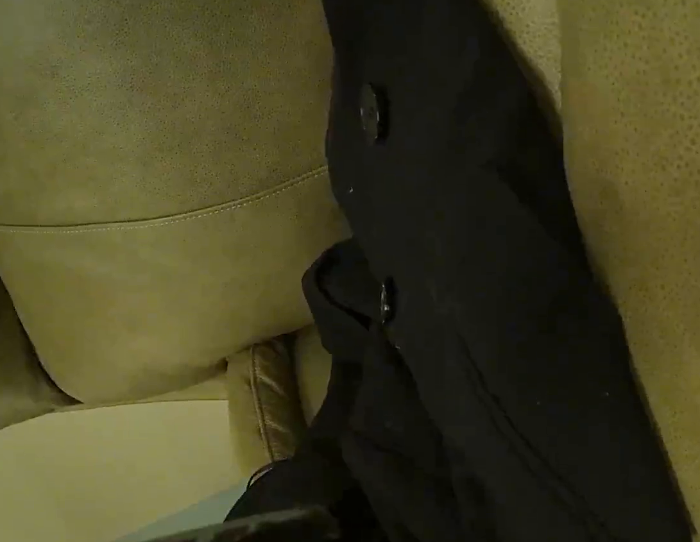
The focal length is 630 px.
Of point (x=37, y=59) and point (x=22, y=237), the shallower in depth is point (x=37, y=59).
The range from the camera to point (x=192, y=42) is 43 cm.
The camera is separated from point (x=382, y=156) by 26 cm.
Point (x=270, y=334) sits 59 cm from the camera.
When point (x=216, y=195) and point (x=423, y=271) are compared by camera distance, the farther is point (x=216, y=195).
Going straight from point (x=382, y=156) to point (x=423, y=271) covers 5 cm.
